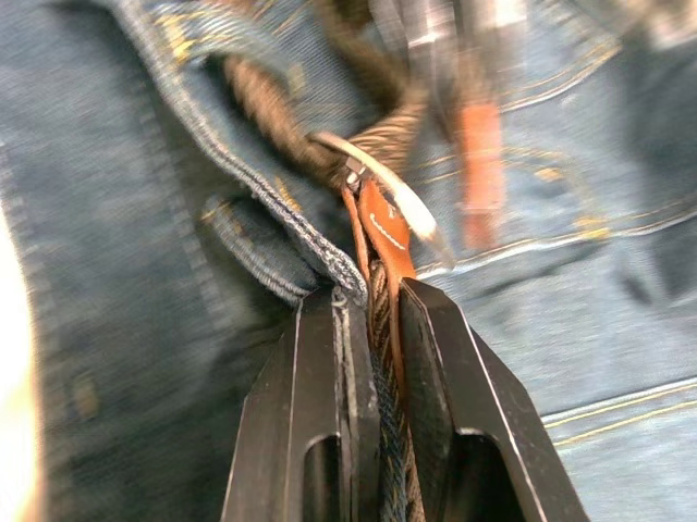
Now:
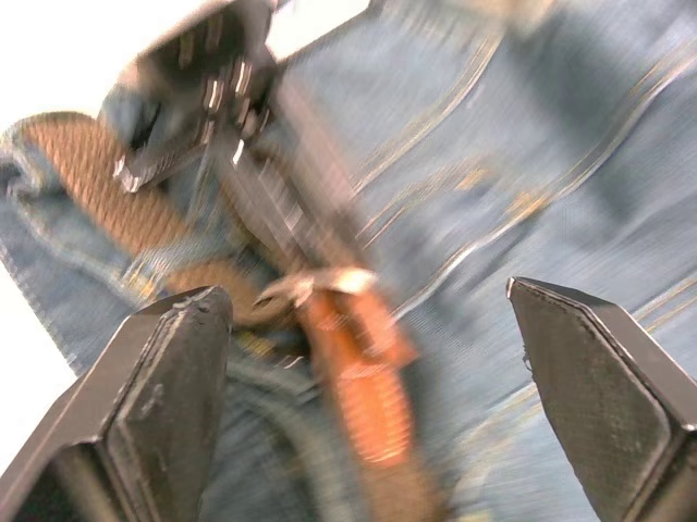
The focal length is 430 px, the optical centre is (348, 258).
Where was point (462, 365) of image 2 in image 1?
hidden
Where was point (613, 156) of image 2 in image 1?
[686, 220]
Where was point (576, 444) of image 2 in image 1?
on the gripper
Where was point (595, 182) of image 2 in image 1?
[660, 237]
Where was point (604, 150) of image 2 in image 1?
[680, 211]
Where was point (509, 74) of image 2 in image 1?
[614, 90]
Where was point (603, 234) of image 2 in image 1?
[651, 293]
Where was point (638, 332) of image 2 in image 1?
on the gripper
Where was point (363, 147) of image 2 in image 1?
hidden
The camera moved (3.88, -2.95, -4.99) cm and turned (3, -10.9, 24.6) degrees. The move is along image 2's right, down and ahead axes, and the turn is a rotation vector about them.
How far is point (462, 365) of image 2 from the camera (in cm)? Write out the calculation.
In image 1: hidden, so can't triangulate
Depth by eye ≈ 18.2 cm
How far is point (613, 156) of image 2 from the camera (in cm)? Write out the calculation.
In image 1: (686, 220)
Lens distortion: small
Corrected for the turn = (686, 220) rotated by (-3, 10.9, -24.6) degrees = (781, 57)
Disparity in x = 781 − 613 = 168 px
Pixels from centre = 781 − 348 = 433 px
Depth = (focal length × move right − pixels from centre × move ahead) ÷ disparity = (430 × 3.88 − 433 × (-4.99)) ÷ 168 = (1668.4 − (-2160.67)) ÷ 168 = 3829.07 ÷ 168 = 22.8 cm
